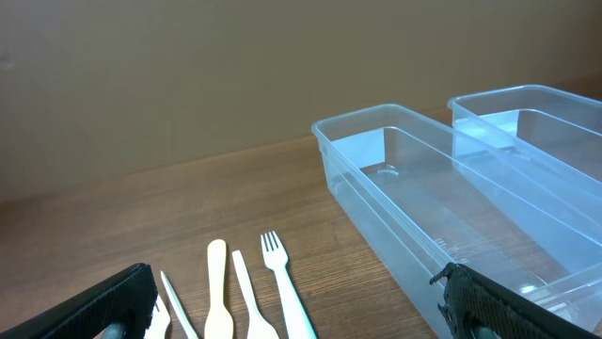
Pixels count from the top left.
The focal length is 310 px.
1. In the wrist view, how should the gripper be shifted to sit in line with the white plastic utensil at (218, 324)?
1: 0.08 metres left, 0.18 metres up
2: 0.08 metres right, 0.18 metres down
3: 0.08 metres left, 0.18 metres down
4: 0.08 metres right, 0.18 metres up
3
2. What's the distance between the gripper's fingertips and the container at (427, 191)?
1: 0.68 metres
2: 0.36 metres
2
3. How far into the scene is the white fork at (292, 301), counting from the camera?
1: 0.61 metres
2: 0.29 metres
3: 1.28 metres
2
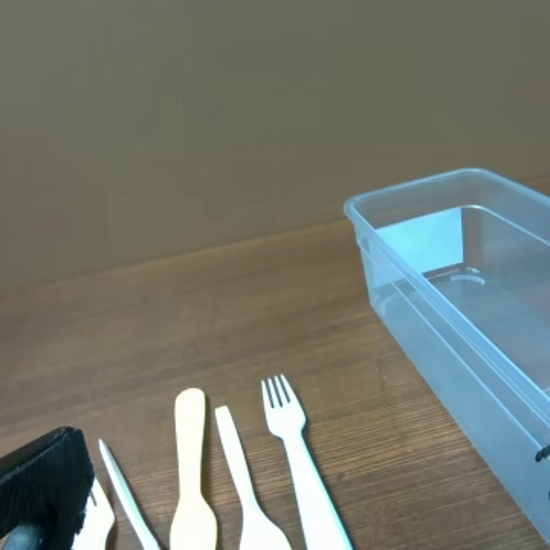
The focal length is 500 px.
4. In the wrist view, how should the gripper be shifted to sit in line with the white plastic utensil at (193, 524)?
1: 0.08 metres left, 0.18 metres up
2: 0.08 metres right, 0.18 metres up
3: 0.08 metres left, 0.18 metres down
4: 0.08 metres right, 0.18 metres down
3
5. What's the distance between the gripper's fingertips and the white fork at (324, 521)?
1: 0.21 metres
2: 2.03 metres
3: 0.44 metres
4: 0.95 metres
1
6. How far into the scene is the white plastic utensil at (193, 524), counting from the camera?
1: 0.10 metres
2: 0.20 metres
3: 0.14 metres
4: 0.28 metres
4
